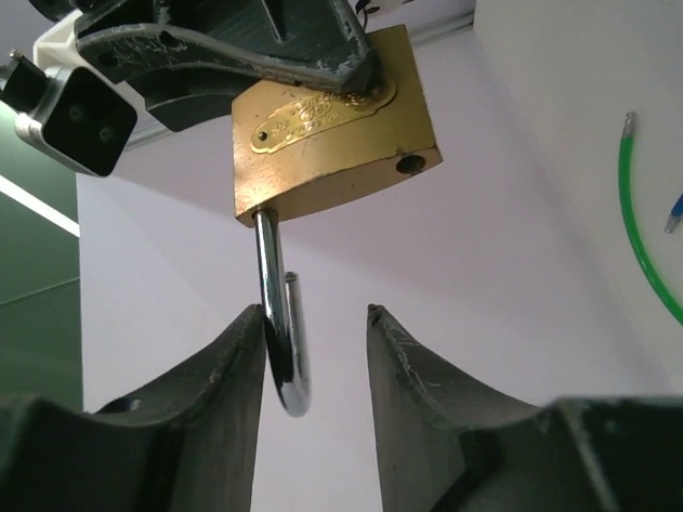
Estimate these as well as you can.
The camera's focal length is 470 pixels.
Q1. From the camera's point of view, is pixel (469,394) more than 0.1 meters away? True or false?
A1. False.

